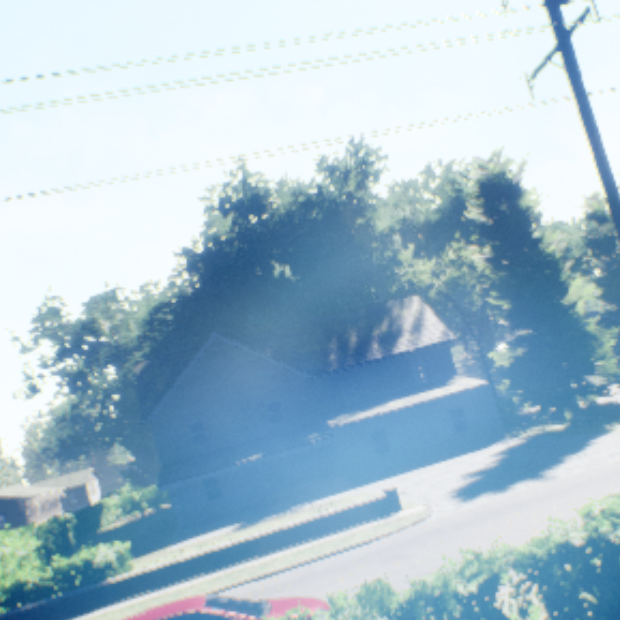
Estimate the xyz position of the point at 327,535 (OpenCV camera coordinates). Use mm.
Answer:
(670, 7946, 23525)

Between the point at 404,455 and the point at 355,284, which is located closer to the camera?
the point at 404,455

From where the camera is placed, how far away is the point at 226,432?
43.6 meters

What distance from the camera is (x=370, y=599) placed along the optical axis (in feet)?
26.3

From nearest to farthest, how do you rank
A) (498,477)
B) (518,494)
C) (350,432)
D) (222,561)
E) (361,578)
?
1. (361,578)
2. (518,494)
3. (222,561)
4. (498,477)
5. (350,432)

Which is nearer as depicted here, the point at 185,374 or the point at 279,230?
the point at 185,374

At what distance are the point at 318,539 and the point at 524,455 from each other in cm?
1163

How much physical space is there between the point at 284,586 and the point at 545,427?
25.7 metres

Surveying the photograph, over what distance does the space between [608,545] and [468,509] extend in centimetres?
1351

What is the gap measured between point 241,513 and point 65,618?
1841 centimetres

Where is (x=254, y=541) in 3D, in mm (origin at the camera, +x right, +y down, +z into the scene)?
(-1845, 8075, 23413)

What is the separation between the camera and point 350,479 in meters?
39.0

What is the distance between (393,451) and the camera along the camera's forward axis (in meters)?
39.7

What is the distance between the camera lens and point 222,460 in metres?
40.0

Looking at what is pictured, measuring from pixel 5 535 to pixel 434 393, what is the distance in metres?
24.3

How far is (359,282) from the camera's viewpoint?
59172mm

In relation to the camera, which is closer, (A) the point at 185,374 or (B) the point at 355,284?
(A) the point at 185,374

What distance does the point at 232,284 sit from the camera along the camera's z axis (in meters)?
61.9

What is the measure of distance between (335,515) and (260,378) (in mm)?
21253

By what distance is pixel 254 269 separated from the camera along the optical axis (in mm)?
63708

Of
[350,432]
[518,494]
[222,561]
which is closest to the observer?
[518,494]

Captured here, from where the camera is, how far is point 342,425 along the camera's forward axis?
130 ft

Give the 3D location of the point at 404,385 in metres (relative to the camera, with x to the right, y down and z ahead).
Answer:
(6.50, 5.23, 45.65)
